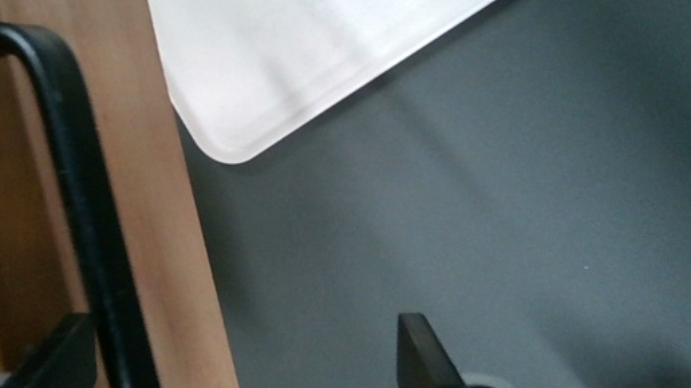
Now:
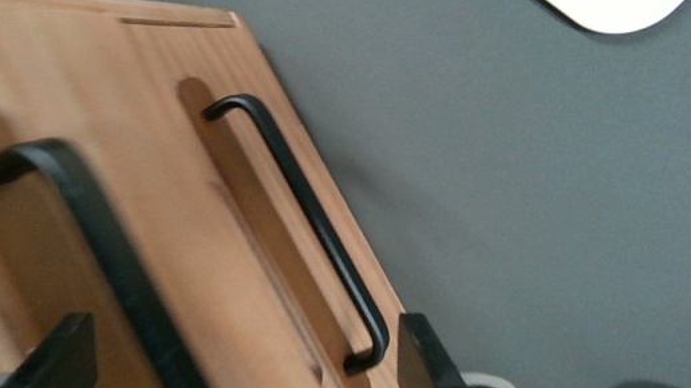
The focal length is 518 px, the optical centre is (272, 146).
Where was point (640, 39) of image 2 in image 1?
[241, 171]
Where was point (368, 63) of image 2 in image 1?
hidden
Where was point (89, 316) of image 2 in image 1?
on the gripper
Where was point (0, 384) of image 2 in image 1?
on the gripper
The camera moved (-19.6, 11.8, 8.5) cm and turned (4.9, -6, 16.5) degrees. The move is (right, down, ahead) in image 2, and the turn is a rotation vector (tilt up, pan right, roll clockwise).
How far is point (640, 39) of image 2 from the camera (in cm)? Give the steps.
In image 1: (241, 171)
Lens distortion: small
Without the rotation = (241, 171) rotated by (-4.9, 6, -16.5) degrees = (309, 215)
Parallax in x = 309 - 640 = -331 px
Pixels from centre = 309 - 272 = 37 px
Depth = (focal length * move right - pixels from centre * move ahead) / parallax = (518 * (-19.6) - 37 * 8.5) / (-331) = (-10152.8 - 314.5) / (-331) = -10467.3 / (-331) = 31.6 cm
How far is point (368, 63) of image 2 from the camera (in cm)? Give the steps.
In image 1: hidden, so can't triangulate
Estimated depth ~ 37.6 cm
